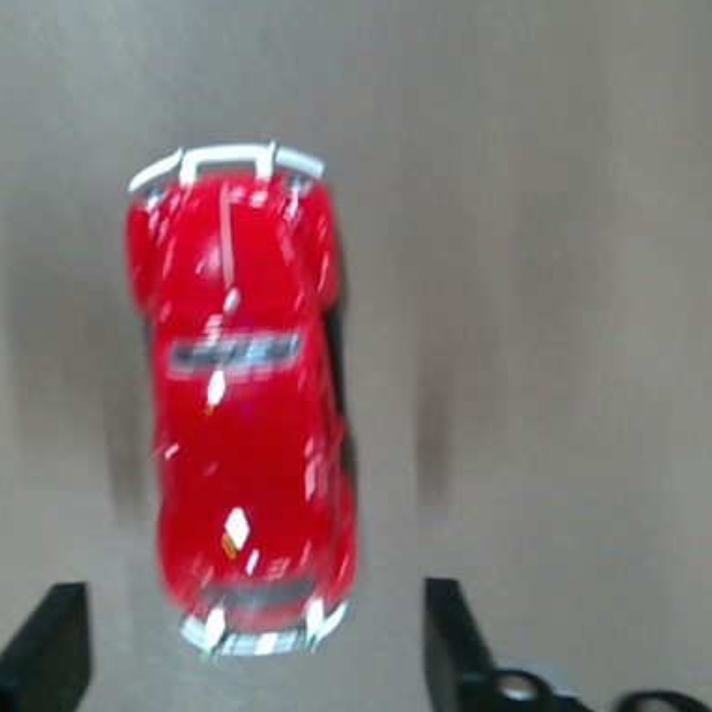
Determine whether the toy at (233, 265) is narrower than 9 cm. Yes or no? Yes
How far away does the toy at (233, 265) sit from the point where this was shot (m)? 0.154 m
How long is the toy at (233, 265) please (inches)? 4.8 in
